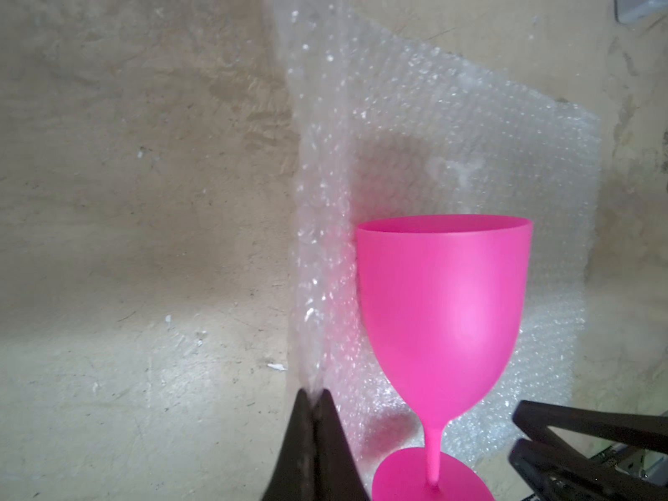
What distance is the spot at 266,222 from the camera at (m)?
Depth: 0.157 m.
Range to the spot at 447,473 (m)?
The spot at 447,473 sits about 0.180 m away.
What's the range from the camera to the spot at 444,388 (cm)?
The spot at 444,388 sits about 15.4 cm away.
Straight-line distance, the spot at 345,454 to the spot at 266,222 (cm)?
It comes to 11.6 cm.
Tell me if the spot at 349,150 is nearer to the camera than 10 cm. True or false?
False
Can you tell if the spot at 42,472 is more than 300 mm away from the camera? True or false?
False
